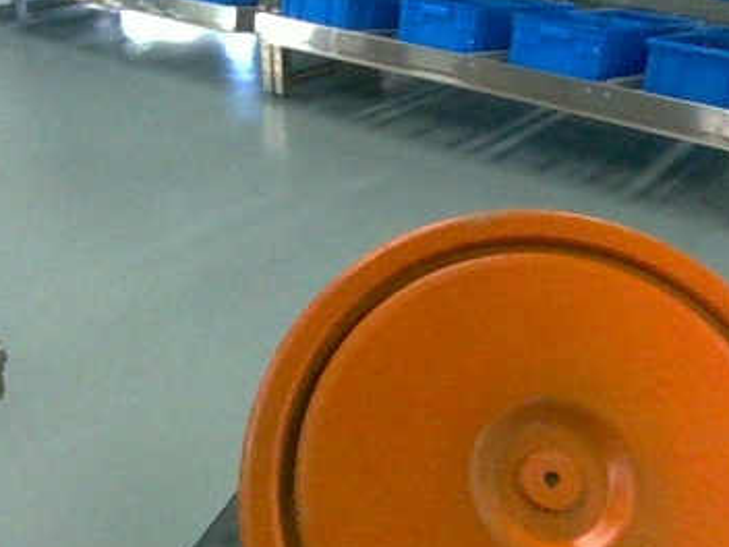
depth of the point at column 377, row 456 = 6.5 cm
depth of the point at column 533, row 442 = 6.5 cm
depth of the point at column 634, row 336 = 6.5 cm
depth of the orange cap at column 545, row 494 = 6.4 cm
depth of the point at column 701, row 349 = 6.5 cm
depth of the point at column 684, row 543 = 6.4 cm
dist the point at column 582, row 516 to the orange cap at column 545, row 494 = 0.3 cm
the point at column 295, row 363 depth (from camera) = 6.6 cm
